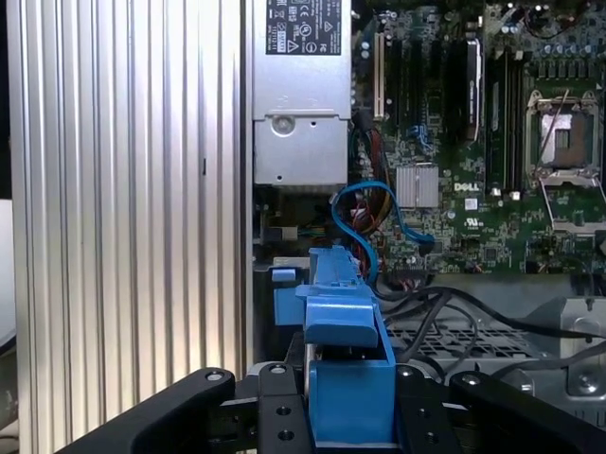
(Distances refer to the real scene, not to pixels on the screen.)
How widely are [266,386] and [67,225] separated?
394mm

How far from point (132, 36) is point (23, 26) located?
0.397 ft

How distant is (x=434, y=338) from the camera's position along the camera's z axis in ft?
1.227

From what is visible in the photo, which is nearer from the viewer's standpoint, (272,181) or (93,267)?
(272,181)

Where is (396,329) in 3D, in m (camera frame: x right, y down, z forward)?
(0.100, 0.104, 0.399)

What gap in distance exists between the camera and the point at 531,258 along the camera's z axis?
401mm

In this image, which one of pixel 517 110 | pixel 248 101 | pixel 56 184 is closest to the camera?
pixel 248 101

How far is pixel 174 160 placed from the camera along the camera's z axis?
409mm

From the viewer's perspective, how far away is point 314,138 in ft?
0.820

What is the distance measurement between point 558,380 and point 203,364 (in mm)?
344

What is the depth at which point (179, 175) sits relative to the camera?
410 mm

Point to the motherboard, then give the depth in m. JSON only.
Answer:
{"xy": [473, 189], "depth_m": 0.396}

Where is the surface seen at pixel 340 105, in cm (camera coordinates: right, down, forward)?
(2.5, -8.4, 24.8)

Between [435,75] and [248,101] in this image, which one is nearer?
[248,101]

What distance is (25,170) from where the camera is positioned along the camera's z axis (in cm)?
41.1

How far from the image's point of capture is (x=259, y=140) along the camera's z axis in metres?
0.249

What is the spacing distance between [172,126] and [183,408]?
369 millimetres

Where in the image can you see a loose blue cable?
[370,185]

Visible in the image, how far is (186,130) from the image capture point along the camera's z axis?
1.344 feet
